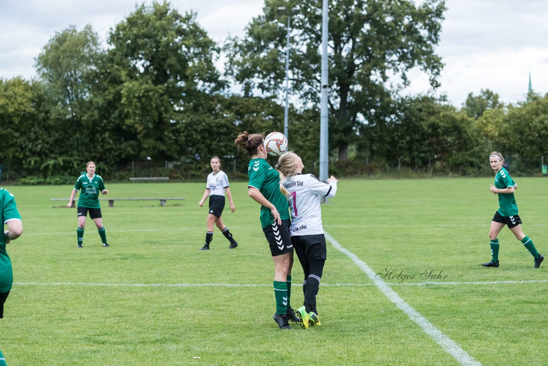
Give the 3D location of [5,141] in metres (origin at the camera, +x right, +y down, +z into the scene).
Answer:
(-22.31, -3.47, 52.09)

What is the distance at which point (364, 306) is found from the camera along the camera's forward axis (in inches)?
272

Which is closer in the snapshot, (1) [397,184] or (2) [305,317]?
(2) [305,317]

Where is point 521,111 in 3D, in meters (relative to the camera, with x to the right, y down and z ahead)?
(23.35, -6.72, 59.06)

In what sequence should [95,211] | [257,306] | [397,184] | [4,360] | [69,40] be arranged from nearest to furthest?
[4,360], [257,306], [95,211], [397,184], [69,40]

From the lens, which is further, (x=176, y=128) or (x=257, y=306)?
(x=176, y=128)

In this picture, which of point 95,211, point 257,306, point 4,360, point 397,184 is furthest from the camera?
point 397,184

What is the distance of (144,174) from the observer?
174ft

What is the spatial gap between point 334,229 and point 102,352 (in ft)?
34.8

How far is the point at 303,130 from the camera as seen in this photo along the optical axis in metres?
53.3

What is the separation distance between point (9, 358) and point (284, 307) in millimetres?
2467

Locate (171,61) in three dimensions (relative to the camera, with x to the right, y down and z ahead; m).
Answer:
(-8.34, -9.84, 50.97)

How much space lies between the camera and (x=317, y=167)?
5347 cm

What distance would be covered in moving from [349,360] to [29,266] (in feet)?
22.7

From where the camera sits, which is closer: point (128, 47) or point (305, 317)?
point (305, 317)

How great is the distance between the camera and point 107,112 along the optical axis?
52312mm

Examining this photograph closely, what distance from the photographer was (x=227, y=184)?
12852 millimetres

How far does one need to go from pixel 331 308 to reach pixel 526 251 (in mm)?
5566

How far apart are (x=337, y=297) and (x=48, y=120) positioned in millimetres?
49742

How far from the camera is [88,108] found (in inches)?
2012

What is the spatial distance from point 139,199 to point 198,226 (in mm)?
9157

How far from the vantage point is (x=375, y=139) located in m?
58.2

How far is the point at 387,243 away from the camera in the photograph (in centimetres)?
1241
